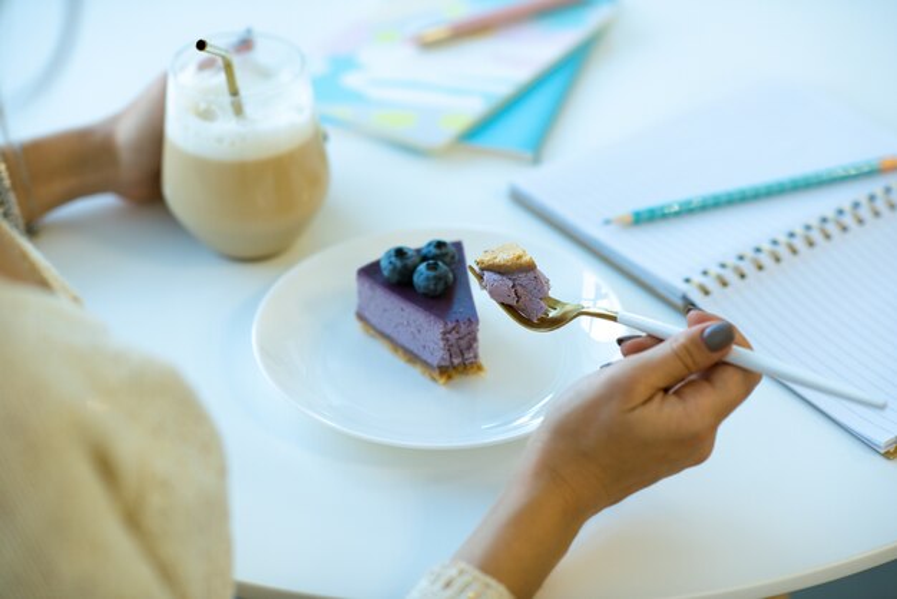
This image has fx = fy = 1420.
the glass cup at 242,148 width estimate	8.6 centimetres
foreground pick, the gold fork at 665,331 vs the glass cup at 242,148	The gold fork
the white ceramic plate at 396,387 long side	18.3 centimetres
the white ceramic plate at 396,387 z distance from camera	71.4 centimetres
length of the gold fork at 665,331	19.0 centimetres
